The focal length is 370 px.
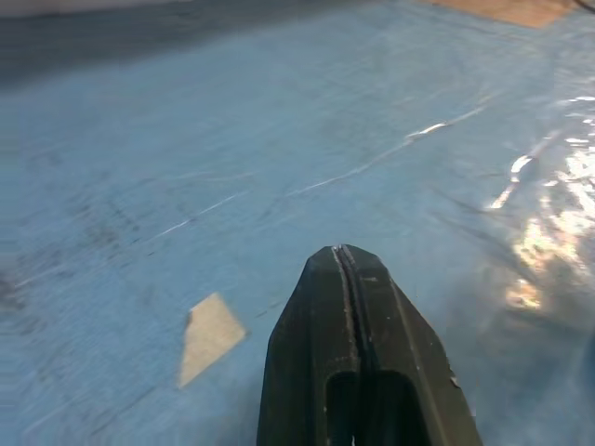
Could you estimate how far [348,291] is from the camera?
77 millimetres

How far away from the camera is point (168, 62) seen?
1.076ft

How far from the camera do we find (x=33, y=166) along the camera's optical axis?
205 mm

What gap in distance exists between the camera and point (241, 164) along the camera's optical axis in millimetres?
217

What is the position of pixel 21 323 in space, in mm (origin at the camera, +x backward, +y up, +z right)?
(-135, -36, -102)

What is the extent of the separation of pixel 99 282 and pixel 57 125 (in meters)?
0.147

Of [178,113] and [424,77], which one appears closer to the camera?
[178,113]

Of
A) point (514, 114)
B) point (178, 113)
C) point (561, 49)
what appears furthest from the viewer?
point (561, 49)

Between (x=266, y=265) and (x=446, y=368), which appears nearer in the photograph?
(x=446, y=368)

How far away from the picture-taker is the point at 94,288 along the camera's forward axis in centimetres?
14.8

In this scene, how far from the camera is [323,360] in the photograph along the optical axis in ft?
0.202

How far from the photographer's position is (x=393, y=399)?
6.1 centimetres

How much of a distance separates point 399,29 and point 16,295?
0.476 m

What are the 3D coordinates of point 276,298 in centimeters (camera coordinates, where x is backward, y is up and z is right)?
(-15.0, -2.9, -0.8)

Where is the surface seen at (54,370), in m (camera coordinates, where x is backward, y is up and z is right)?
(-0.123, -0.048, -0.082)

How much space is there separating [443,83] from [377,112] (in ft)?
0.318

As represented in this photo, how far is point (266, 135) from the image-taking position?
24.4 centimetres

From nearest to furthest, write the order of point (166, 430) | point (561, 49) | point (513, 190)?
point (166, 430)
point (513, 190)
point (561, 49)

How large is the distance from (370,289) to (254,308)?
79 mm

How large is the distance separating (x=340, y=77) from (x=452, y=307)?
0.794 feet

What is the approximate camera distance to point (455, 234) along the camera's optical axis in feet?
0.600

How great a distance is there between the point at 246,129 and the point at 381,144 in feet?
0.299

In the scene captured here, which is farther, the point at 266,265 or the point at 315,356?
the point at 266,265
